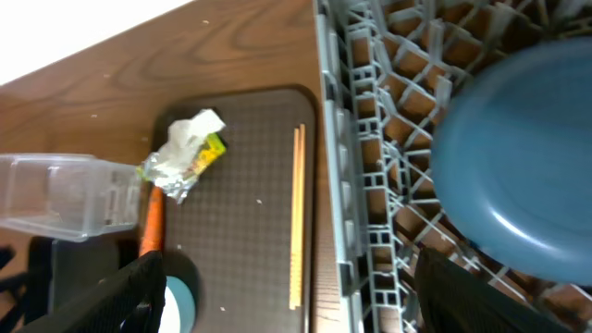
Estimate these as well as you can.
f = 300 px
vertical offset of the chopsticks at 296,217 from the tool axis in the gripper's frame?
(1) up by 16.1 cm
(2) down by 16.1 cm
(2) down by 16.1 cm
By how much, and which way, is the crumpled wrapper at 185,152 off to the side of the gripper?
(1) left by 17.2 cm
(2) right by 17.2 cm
(1) left by 17.2 cm
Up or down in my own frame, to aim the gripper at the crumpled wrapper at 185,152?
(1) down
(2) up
(1) down
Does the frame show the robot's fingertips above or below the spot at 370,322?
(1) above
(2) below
(1) above
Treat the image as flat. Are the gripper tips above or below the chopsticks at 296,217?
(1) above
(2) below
(2) below
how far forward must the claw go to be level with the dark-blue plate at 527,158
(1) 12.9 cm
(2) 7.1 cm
(1) 12.9 cm
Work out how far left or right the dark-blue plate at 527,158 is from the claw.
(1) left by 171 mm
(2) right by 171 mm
(2) right by 171 mm
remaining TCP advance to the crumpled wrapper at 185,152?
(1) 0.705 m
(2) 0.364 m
(2) 0.364 m
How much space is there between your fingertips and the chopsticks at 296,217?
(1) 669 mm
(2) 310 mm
(2) 310 mm
